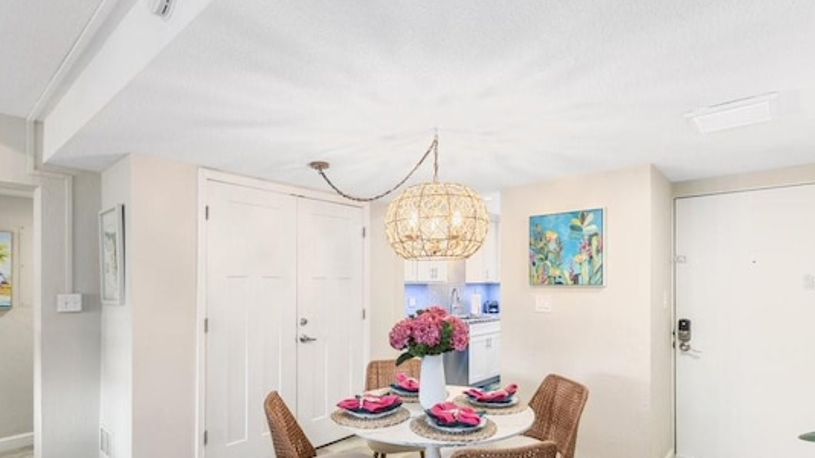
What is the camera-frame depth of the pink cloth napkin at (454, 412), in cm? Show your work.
Edge pixels: (426, 413), (480, 414)
Physical size parallel to the image plane ≈ 23.8 cm
Size in the image = √((480 - 426)² + (414 - 413)²) = 54 px
Focal length ≈ 430 px
Depth = focal length · physical size / size in the image = 430 · 23.8 / 54 = 189.5 cm
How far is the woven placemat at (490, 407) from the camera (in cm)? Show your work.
Edge pixels: (453, 400), (529, 407)
Physical size parallel to the image plane ≈ 39.4 cm
Size in the image = √((529 - 453)² + (407 - 400)²) = 76 px
Depth = focal length · physical size / size in the image = 430 · 39.4 / 76 = 222.9 cm
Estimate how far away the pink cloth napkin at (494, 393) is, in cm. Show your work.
Edge pixels: (465, 395), (518, 389)
Physical size parallel to the image plane ≈ 28.6 cm
Size in the image = √((518 - 465)² + (395 - 389)²) = 53 px
Depth = focal length · physical size / size in the image = 430 · 28.6 / 53 = 232.0 cm
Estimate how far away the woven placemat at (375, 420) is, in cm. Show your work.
Edge pixels: (331, 419), (410, 416)
Physical size parallel to the image plane ≈ 37.4 cm
Size in the image = √((410 - 331)² + (419 - 416)²) = 79 px
Depth = focal length · physical size / size in the image = 430 · 37.4 / 79 = 203.6 cm
